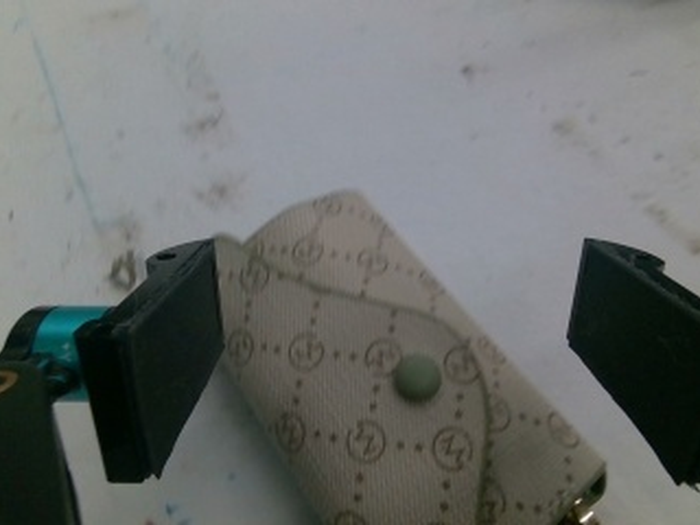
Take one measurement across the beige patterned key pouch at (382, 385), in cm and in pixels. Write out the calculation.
Actual span ~ 5.7 cm
Edge pixels: (292, 467), (462, 313)
Span in the image = sqrt((462 - 292)**2 + (467 - 313)**2) = 229 px
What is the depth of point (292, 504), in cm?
12.0
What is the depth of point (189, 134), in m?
0.192
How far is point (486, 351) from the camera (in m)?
0.115
